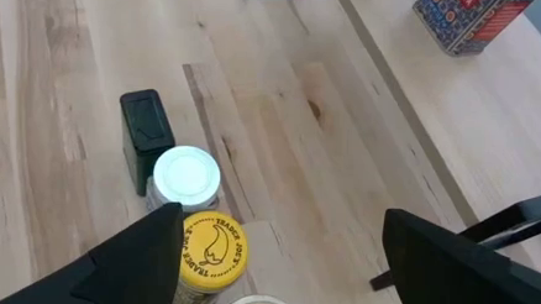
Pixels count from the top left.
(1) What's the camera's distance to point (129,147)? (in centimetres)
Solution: 32.5
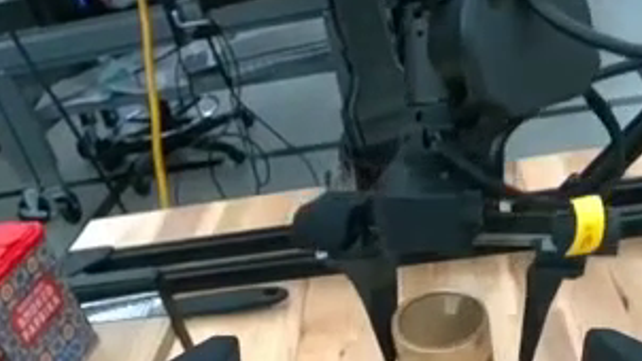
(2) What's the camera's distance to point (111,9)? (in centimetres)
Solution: 267.2
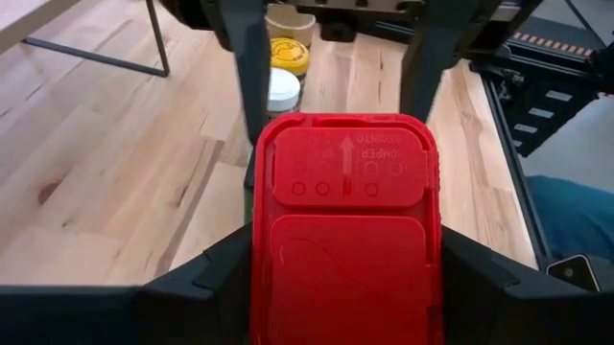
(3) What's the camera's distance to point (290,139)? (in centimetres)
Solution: 8.6
